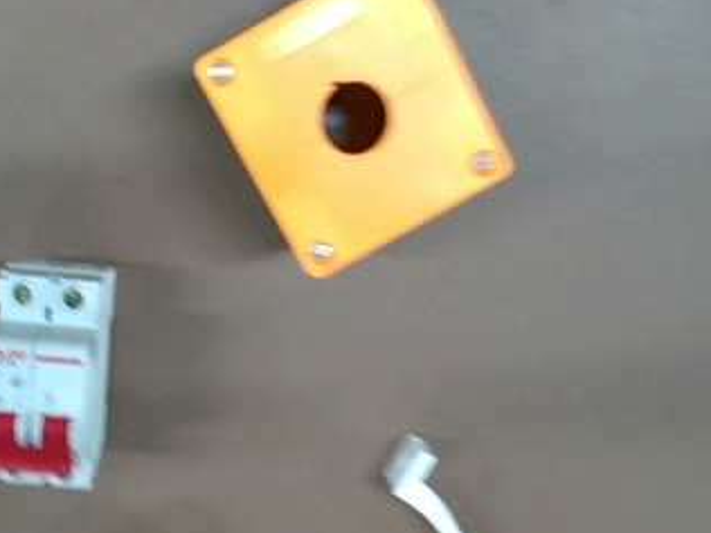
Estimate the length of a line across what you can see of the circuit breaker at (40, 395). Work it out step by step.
Real span ≈ 7.9 cm
Opposite edges: (35, 483), (50, 261)
Apparent span = √((50 - 35)² + (483 - 261)²) = 223 px
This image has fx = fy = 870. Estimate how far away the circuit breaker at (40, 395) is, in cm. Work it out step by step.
Depth = focal length · real span / apparent span = 870 · 7.9 / 223 = 30.8 cm
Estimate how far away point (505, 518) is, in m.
0.37
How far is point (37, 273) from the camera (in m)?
0.31
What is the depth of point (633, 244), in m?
0.34
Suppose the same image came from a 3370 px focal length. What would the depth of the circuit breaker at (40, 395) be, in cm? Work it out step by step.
Depth = focal length · real span / apparent span = 3370 · 7.9 / 223 = 119.4 cm
